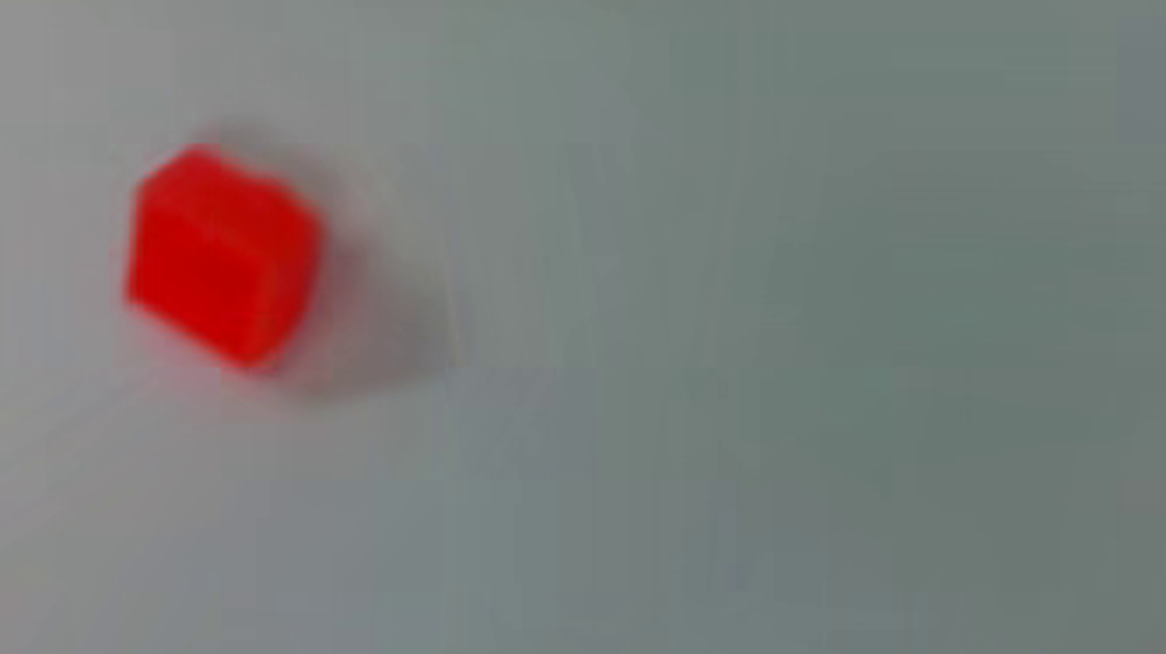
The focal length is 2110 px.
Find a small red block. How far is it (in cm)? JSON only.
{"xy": [229, 243], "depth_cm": 21.4}
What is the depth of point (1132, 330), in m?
0.221
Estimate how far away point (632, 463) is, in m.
0.220
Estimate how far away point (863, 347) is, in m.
0.222
